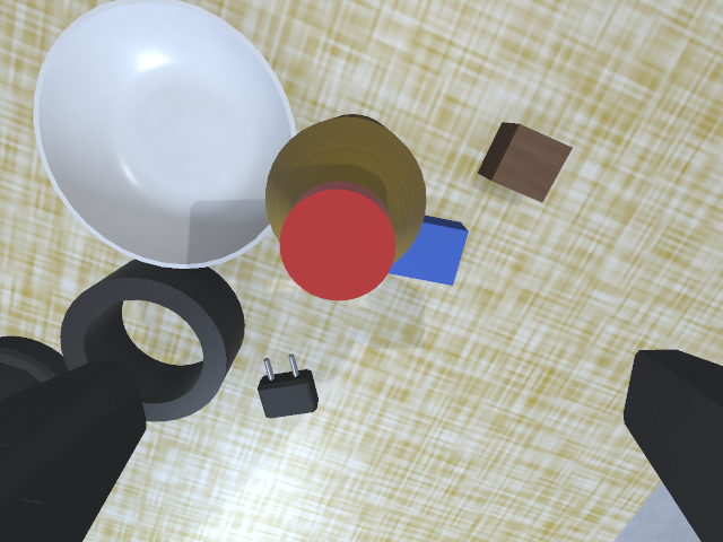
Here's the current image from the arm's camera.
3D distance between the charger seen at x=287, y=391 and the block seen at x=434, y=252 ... 0.150m.
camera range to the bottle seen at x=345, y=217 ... 0.113m.
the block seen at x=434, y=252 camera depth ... 0.288m.
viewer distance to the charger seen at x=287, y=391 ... 0.332m.
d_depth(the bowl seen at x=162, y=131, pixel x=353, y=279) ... 0.165m.
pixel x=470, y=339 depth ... 0.337m.
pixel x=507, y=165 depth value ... 0.260m.
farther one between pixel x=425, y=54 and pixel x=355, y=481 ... Pixel x=355, y=481.
